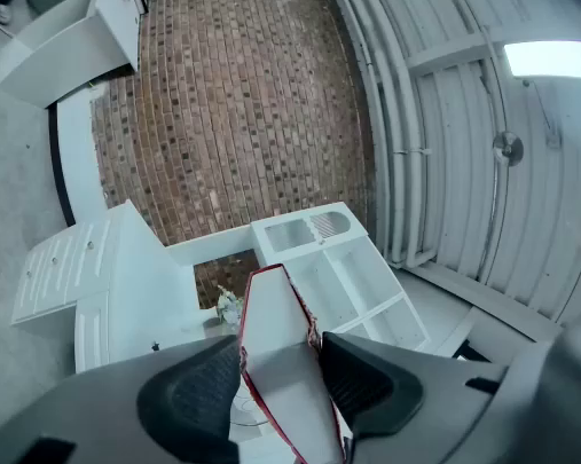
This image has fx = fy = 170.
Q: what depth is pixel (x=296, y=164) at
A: 53.5in.
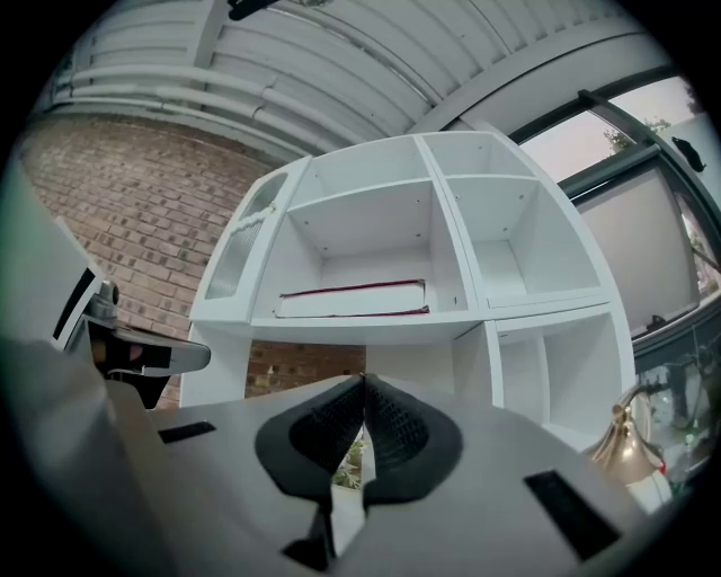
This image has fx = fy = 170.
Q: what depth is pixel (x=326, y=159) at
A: 23.1in.
